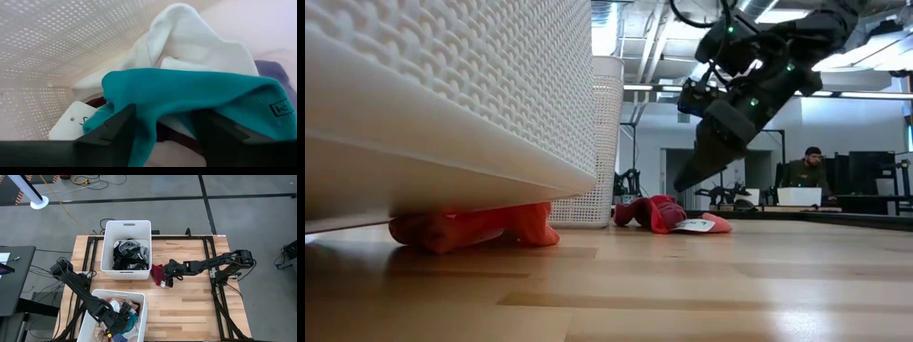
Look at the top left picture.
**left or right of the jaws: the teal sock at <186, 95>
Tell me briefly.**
My answer: right.

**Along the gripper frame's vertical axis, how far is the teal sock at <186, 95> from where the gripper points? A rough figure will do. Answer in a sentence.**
The teal sock at <186, 95> is 18 mm up.

